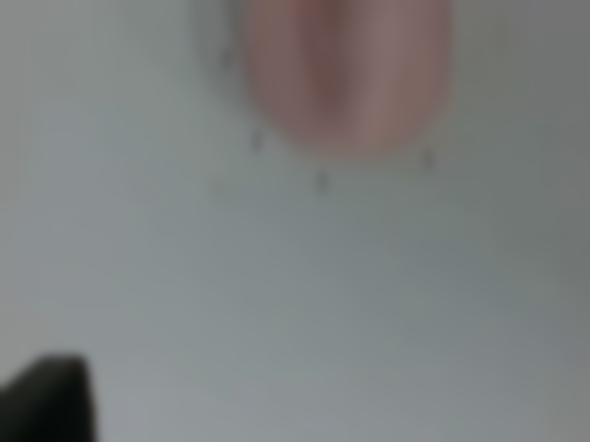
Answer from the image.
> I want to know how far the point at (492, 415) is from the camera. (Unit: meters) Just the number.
0.299
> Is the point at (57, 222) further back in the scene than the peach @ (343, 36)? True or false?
True
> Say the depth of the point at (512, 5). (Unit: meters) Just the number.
0.279
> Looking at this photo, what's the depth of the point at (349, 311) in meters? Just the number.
0.294
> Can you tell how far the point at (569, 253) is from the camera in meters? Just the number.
0.291
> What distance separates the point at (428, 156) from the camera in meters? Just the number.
0.287
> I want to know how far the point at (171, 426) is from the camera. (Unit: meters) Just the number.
0.300
